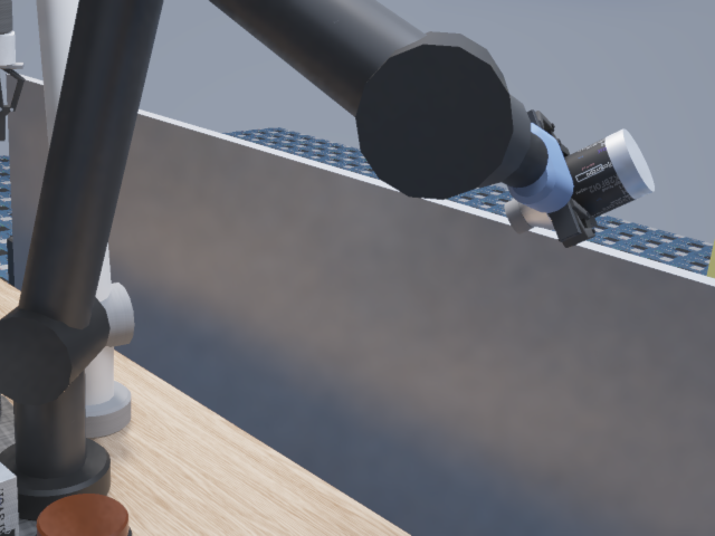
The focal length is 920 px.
- How far away from the viewer does the bottle at pixel (596,181) sit? (Unit: mm) No need to be exact. Just the number.
= 752
- What is the Euclidean distance between the surface at (28,289) and the bottle at pixel (596,181)? (Unit: mm) No need to be exact. Just the number.
= 513
- nearer the camera? the surface at (245,145) or the surface at (97,535)
= surface at (97,535)
